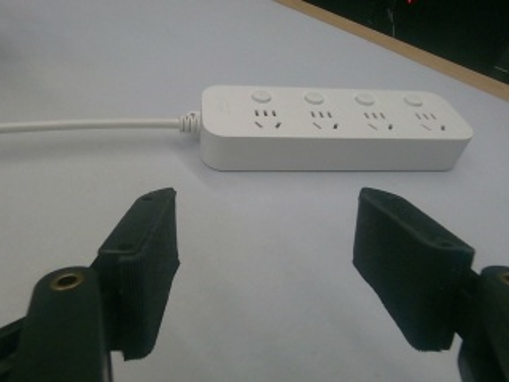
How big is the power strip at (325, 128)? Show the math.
Real size ≈ 19.8 cm
Endpoints: (202, 128), (470, 128)
Apparent size = 470 − 202 = 268 px
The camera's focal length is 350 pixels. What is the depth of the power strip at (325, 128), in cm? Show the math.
Depth = focal length × real size ÷ apparent size = 350 × 19.8 ÷ 268 = 25.9 cm
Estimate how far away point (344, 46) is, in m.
0.423
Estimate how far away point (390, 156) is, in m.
0.251
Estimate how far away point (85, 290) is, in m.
0.063
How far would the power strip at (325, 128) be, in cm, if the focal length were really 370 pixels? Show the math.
Depth = focal length × real size ÷ apparent size = 370 × 19.8 ÷ 268 = 27.3 cm
